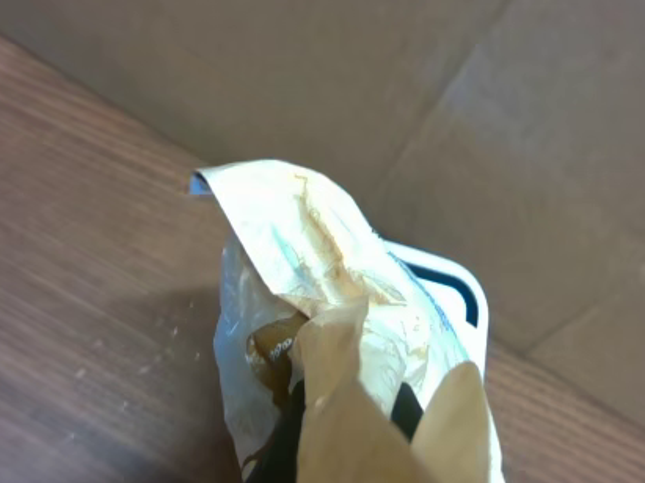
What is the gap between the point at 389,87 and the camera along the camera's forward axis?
0.260 metres

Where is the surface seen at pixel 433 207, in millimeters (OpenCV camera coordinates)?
(67, -20, 299)

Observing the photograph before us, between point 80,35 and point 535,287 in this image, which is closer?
point 535,287

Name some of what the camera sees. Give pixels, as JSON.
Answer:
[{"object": "crumpled pouch", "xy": [313, 257]}]

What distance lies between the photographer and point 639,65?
0.200 meters

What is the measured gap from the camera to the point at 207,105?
0.325 meters

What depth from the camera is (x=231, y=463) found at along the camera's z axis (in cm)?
24.2

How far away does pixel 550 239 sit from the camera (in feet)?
0.910

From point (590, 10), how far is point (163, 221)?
24.2 cm

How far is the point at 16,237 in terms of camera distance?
0.271 m

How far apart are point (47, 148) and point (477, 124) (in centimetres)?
24.3

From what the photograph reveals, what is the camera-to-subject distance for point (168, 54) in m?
0.311

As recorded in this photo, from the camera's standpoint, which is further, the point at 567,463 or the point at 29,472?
the point at 567,463

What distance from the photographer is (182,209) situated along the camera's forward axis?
1.022 feet

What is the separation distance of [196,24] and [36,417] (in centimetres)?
21.2

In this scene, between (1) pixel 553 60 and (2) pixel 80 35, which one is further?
(2) pixel 80 35

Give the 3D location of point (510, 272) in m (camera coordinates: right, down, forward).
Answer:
(0.116, 0.019, 0.305)

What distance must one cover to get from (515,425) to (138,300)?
227mm
